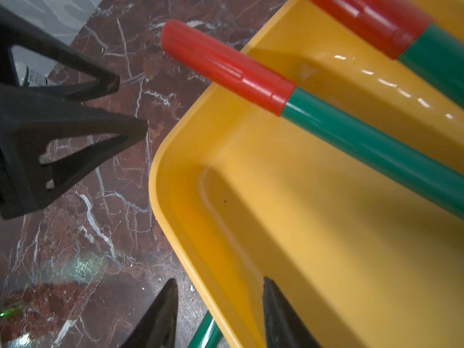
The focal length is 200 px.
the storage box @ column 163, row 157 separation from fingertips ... 11.5 centimetres
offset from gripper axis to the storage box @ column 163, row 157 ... 5.1 centimetres to the left / 2.3 centimetres up
